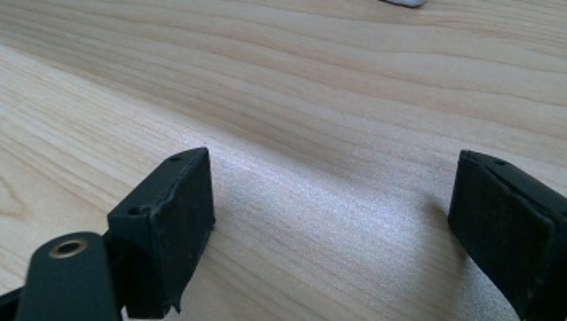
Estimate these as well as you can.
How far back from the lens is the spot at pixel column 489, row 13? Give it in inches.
In camera coordinates, the spot at pixel column 489, row 13 has a depth of 5.7 in.

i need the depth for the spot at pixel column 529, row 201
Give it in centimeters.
The estimated depth of the spot at pixel column 529, row 201 from the camera is 6.4 cm.

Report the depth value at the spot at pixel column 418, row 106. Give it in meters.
The range from the camera to the spot at pixel column 418, row 106 is 0.123 m.

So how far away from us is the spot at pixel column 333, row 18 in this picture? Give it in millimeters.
The range from the camera to the spot at pixel column 333, row 18 is 146 mm.

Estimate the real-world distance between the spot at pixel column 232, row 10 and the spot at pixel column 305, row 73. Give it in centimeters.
distance from the spot at pixel column 232, row 10 to the spot at pixel column 305, row 73 is roughly 4.7 cm

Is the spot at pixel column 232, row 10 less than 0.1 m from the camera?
No.

